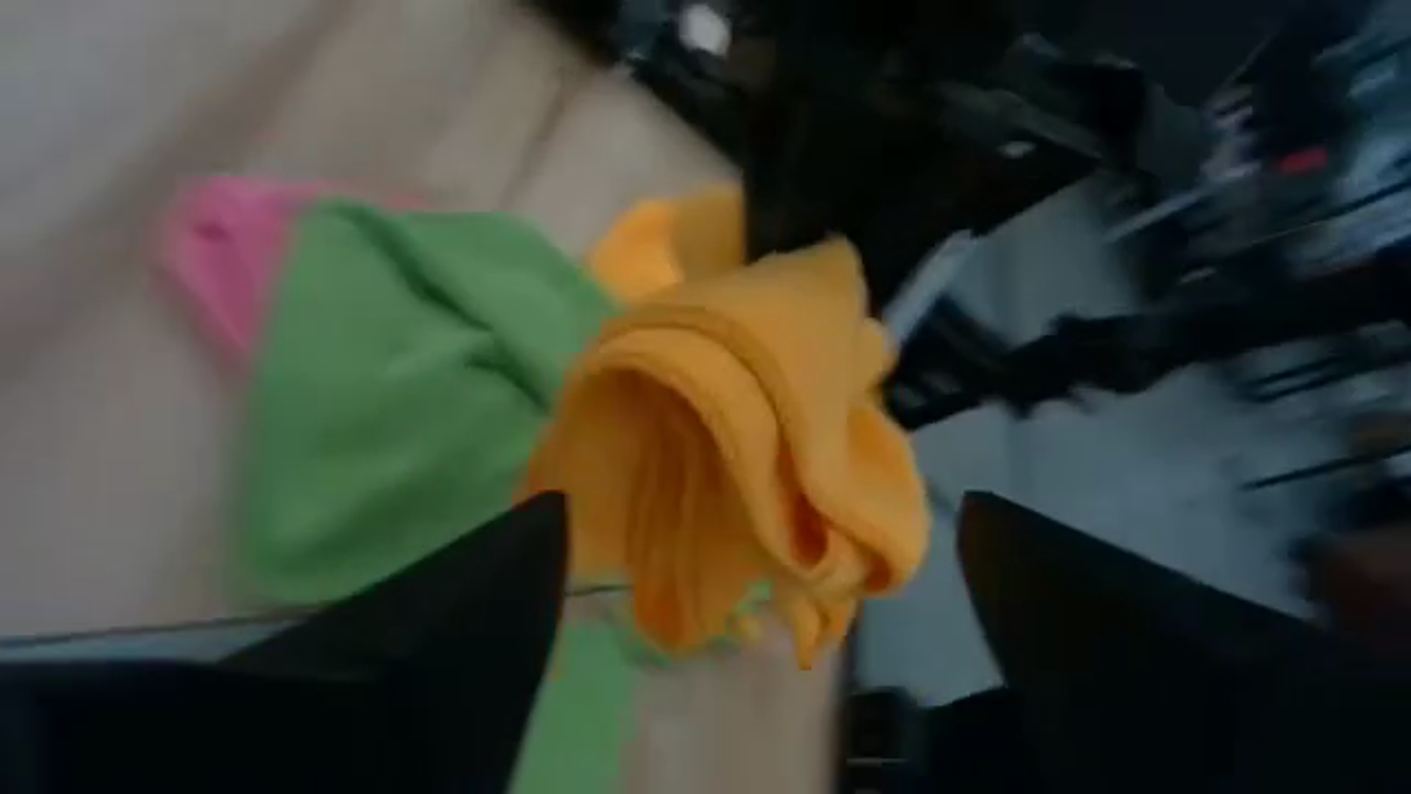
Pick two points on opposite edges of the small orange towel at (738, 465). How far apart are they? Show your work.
Physical size: about 10.0 cm
Edges: (682, 649), (805, 252)
Apparent size = sqrt((805 - 682)^2 + (649 - 252)^2) = 416 px
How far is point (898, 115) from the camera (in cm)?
15.5
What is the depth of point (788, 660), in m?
0.46
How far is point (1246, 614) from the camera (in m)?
0.07
